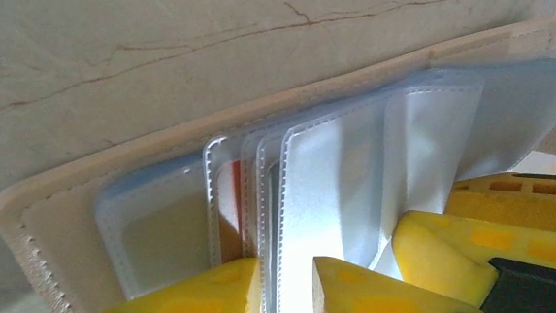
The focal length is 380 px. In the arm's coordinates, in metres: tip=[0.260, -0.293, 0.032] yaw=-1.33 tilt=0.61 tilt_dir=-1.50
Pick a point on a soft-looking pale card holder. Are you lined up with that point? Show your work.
Soft-looking pale card holder: pixel (46, 223)
Going straight down, the gripper lands at: (273, 261)
Error right in the image ≈ -0.041 m
Error up in the image ≈ 0.030 m
Image right, in the arm's axes = (cos(yaw), sin(yaw)) = (cos(-1.33), sin(-1.33)) = (0.238, -0.971)
Image up, in the arm's axes = (-sin(yaw), cos(yaw)) = (0.971, 0.238)
Move = error right · image right + error up · image up = -0.041 · (0.238, -0.971) + 0.030 · (0.971, 0.238) = (0.019, 0.047) m
Target = tip + move = (0.260, -0.293) + (0.019, 0.047) = (0.279, -0.246) m
Length of the move = √(0.019² + 0.047²) = 0.051 m
Lined up (within 0.02 m)? 0.051 ≥ 0.02, so no
